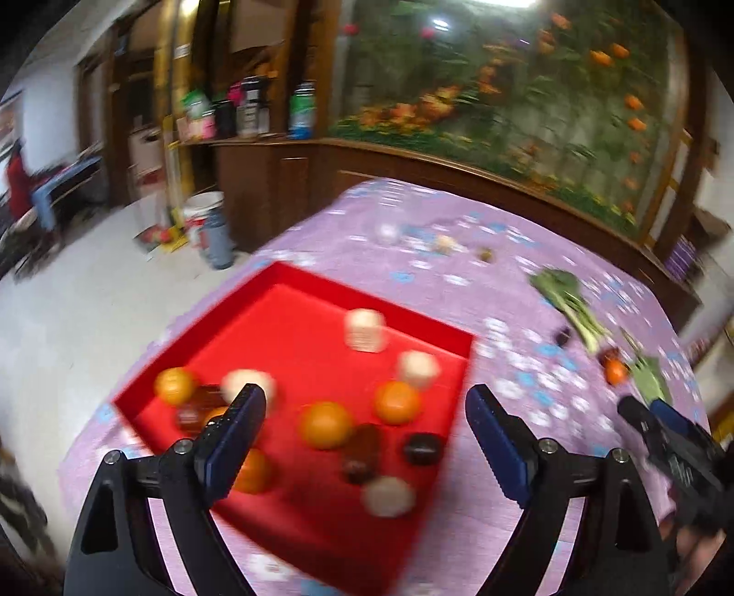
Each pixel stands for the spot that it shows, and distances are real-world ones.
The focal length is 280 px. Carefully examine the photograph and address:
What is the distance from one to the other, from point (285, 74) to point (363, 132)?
55.5 centimetres

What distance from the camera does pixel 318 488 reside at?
0.166m

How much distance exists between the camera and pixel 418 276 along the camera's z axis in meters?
0.372

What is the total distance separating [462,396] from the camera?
0.667 feet

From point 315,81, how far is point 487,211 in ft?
3.743

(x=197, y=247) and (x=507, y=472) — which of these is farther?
(x=197, y=247)

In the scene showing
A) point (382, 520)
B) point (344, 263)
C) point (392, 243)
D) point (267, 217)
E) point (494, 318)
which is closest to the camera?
point (382, 520)

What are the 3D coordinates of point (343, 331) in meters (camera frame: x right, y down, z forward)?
(-0.023, 0.022, 0.282)

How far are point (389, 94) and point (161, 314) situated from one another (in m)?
1.628

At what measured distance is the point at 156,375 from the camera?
7.39 inches

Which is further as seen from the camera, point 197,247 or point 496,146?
point 197,247

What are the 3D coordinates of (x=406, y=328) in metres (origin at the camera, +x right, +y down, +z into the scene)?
(0.040, 0.020, 0.282)

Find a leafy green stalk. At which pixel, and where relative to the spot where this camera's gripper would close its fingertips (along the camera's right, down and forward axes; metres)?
(567,298), offset (0.326, -0.051, 0.242)

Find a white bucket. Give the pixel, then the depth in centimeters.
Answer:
(202, 218), 147.6 centimeters

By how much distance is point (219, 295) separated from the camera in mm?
297

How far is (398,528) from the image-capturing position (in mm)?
148

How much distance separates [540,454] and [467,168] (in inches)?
51.41

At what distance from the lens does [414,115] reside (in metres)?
1.072

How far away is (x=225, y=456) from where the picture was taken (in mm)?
70
